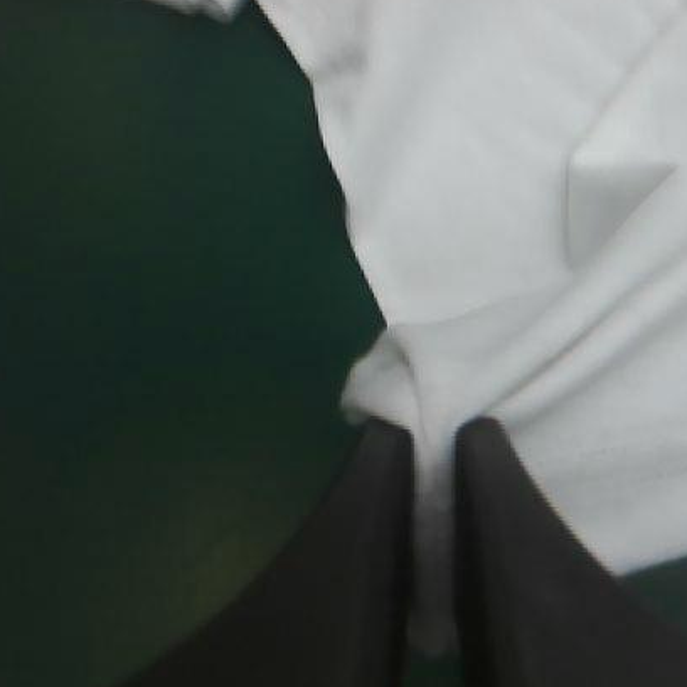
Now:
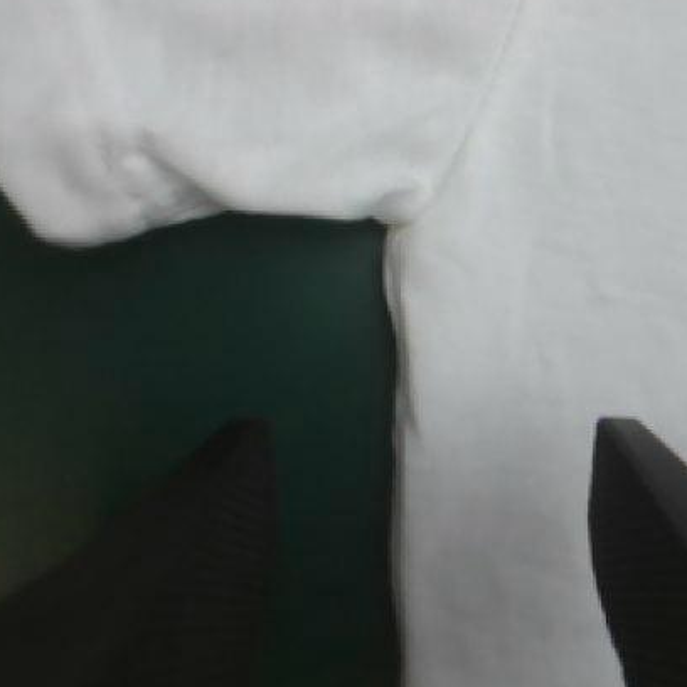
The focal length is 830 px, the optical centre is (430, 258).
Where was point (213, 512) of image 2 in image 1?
on the gripper
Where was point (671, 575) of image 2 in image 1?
on the gripper
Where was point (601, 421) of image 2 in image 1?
on the gripper
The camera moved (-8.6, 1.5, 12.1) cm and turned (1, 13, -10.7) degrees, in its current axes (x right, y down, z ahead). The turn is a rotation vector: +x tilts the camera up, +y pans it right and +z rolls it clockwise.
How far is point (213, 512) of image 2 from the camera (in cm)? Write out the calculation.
Same point in image 1: it moves with the camera, so can't triangulate
Estimated depth ≈ 9.1 cm
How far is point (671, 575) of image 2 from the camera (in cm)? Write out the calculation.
Same point in image 1: it moves with the camera, so can't triangulate
Estimated depth ≈ 8.8 cm
